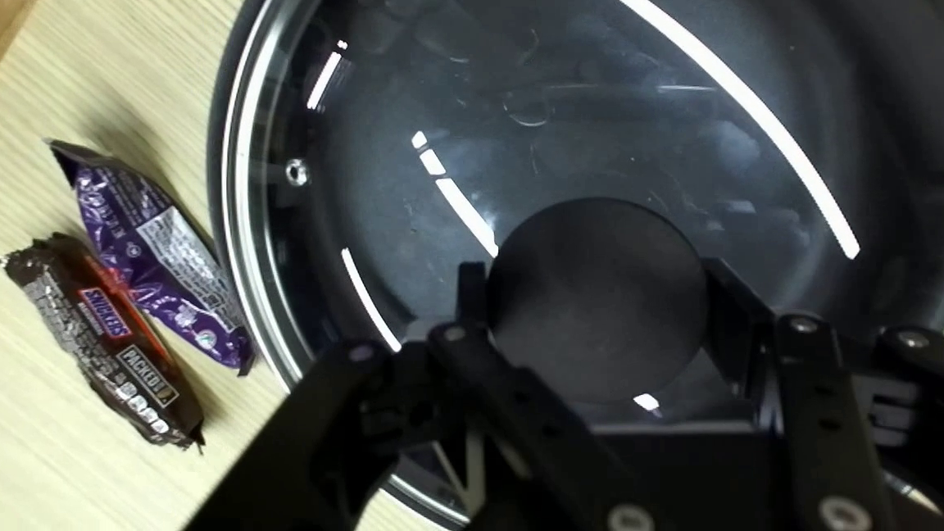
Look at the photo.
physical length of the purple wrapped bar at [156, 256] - 13.1 centimetres
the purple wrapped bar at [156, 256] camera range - 28.9 centimetres
